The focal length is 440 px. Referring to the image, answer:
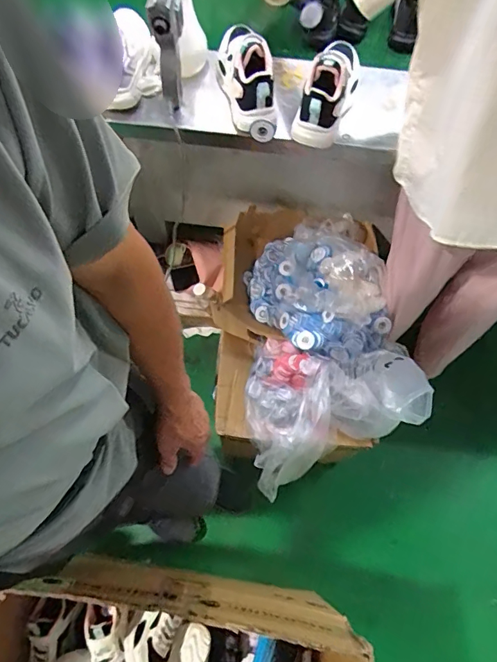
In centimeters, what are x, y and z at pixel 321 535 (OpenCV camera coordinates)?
(21.2, 59.6, 128.0)

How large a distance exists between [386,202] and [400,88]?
246mm

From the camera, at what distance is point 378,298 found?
1.115 meters

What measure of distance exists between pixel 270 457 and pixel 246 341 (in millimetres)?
301

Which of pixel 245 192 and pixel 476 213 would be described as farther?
pixel 245 192

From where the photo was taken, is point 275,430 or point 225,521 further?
point 225,521

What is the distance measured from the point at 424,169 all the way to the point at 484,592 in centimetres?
114.0

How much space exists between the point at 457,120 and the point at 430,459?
3.231 ft

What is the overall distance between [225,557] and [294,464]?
0.418m

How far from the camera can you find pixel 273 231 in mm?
1284

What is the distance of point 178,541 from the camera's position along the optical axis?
4.006ft

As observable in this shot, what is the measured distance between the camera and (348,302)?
41.69 inches

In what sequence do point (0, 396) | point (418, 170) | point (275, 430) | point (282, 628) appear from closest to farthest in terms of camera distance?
point (0, 396)
point (282, 628)
point (418, 170)
point (275, 430)

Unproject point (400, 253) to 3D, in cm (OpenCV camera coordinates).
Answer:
(34.8, -17.7, 100.6)

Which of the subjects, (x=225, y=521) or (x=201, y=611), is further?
(x=225, y=521)

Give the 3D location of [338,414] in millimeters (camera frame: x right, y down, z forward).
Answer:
(201, 187, 986)

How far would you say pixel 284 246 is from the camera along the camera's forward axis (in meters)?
1.250

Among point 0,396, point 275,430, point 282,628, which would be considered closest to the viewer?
point 0,396

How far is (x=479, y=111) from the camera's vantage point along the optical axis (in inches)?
26.95

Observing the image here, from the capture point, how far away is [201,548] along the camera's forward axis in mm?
1217

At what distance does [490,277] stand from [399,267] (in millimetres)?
191

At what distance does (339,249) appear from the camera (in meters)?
1.190

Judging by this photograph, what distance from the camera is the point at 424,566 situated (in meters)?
1.252
